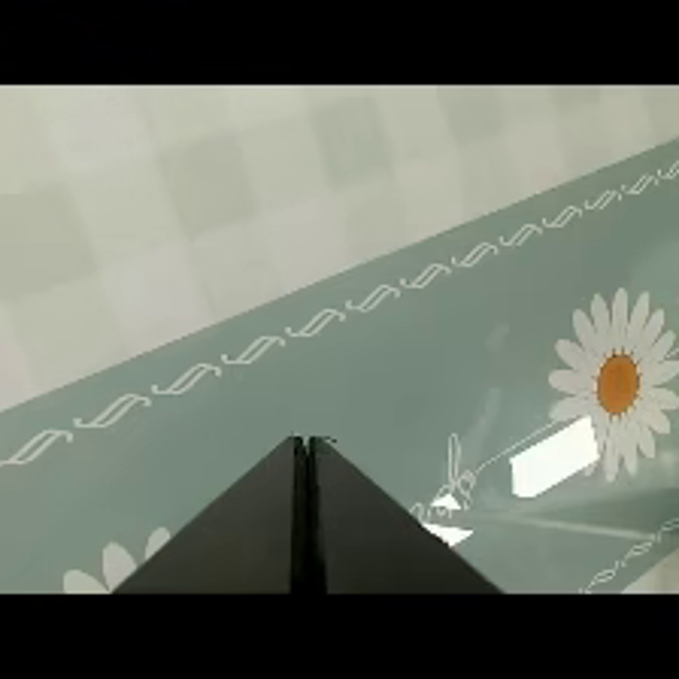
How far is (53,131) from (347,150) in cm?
13.7

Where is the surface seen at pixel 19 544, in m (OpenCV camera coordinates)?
(-0.120, 0.078, 0.295)

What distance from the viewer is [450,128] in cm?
38.3

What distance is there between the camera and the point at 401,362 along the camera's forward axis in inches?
14.89

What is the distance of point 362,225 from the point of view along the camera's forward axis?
0.362 meters

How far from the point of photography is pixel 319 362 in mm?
355

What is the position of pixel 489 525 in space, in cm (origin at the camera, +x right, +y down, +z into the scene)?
(9.8, 9.9, 41.3)

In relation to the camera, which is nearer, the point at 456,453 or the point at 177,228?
the point at 177,228

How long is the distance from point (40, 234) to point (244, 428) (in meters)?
0.122

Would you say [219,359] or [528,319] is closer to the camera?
[219,359]

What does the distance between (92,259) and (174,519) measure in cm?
12.0

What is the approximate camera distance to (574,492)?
443 millimetres

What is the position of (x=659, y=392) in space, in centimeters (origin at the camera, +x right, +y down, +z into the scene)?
(22.3, 2.7, 47.4)

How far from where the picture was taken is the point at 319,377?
0.356m

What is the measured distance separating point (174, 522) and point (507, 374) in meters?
0.203

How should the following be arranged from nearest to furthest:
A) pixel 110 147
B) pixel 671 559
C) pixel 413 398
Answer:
pixel 110 147, pixel 413 398, pixel 671 559

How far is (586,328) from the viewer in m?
0.439

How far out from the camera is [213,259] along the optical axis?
32.7cm

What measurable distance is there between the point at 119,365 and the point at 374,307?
13.0 centimetres

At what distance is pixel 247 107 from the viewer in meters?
0.330

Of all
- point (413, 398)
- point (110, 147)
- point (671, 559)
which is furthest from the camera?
point (671, 559)

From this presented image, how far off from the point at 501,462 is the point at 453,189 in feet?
0.509

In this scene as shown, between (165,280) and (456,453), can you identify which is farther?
(456,453)
